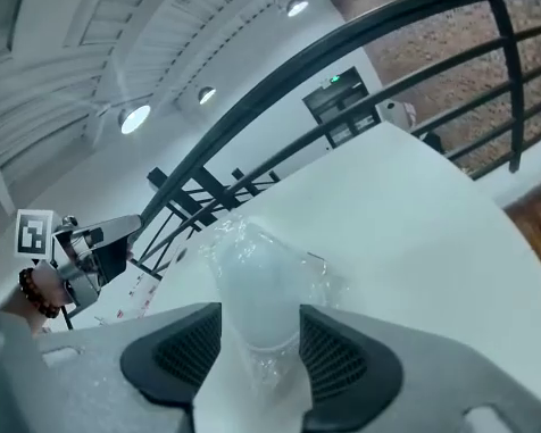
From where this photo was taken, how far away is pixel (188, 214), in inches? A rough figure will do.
92 in

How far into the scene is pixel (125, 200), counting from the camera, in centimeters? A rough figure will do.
251 cm

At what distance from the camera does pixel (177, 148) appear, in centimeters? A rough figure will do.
412 cm

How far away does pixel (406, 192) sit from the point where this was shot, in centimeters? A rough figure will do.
19 cm

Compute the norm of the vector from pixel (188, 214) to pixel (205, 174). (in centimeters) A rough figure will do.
188 cm

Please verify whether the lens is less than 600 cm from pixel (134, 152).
yes

